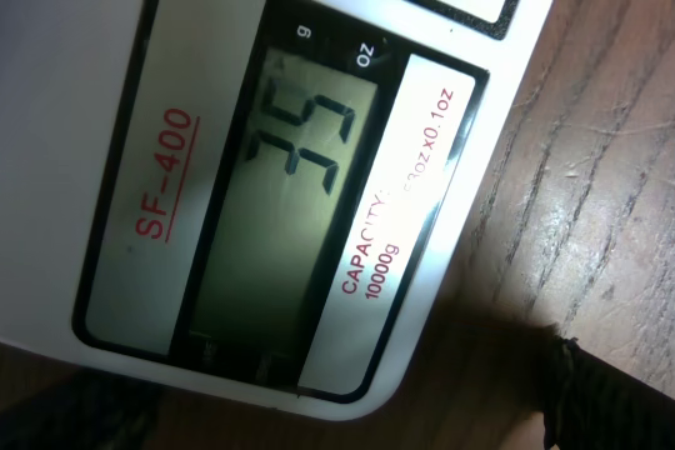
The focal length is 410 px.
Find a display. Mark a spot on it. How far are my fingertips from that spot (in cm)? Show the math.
Where the fingertips would meet: pixel (349, 369), depth ≈ 9.5 cm
Display: pixel (314, 100), depth ≈ 7.0 cm
Forward = object depth - fingertip depth = 7.0 - 9.5 = -2.5 cm
Right of the fingertips ≈ -0.6 cm
Down from the fingertips ≈ -5.5 cm
Total distance = √(forward² + right² + down²) = √((-2.5)² + (-0.6)² + (-5.5)²) = 6.1 cm
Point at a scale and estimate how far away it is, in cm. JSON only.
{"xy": [221, 154], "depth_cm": 7.0}
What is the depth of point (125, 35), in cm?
6.5
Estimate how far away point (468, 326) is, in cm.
9.4
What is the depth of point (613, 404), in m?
0.074
